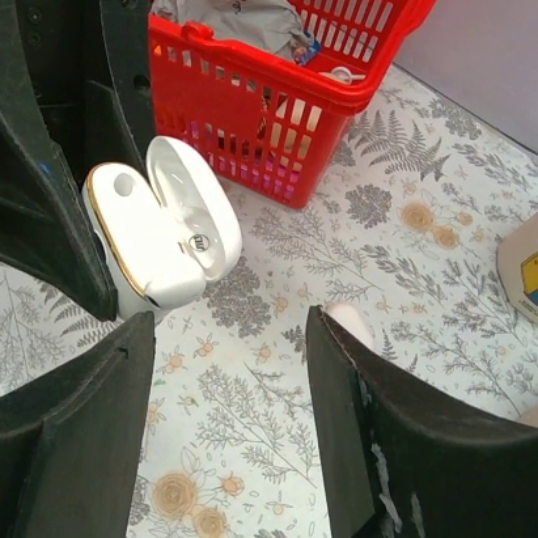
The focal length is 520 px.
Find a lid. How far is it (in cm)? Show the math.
Position in the image: (189, 191)
Edges: (159, 137), (230, 268)
Size in the image = √((230 - 159)² + (268 - 137)²) = 149 px
True size ≈ 5.1 cm
Distance = focal length · true size / size in the image = 520 · 5.1 / 149 = 17.8 cm
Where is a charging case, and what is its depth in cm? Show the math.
Position in the image: (169, 231)
Edges: (129, 166), (194, 300)
Size in the image = √((194 - 129)² + (300 - 166)²) = 149 px
True size ≈ 5.2 cm
Distance = focal length · true size / size in the image = 520 · 5.2 / 149 = 18.1 cm
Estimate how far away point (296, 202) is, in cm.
59.5
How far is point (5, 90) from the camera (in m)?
0.165
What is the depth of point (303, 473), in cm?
49.5
